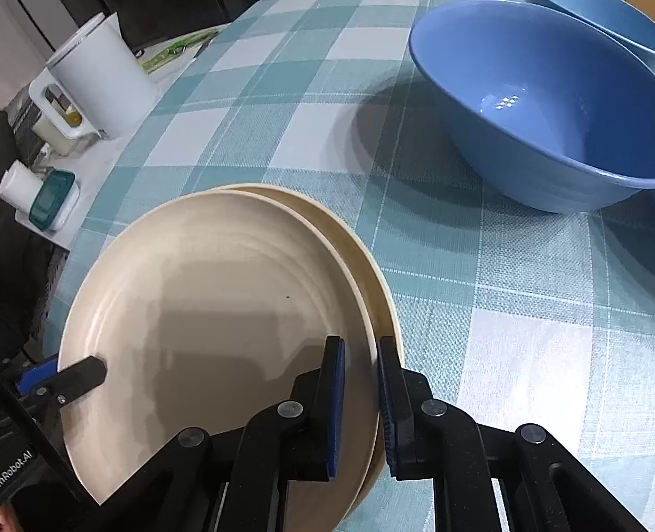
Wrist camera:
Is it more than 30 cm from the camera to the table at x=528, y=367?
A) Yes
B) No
B
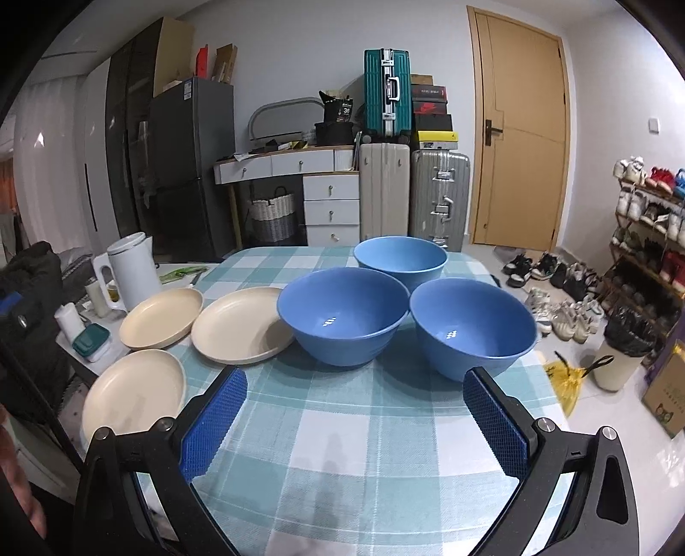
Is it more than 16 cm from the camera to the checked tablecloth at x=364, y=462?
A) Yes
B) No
A
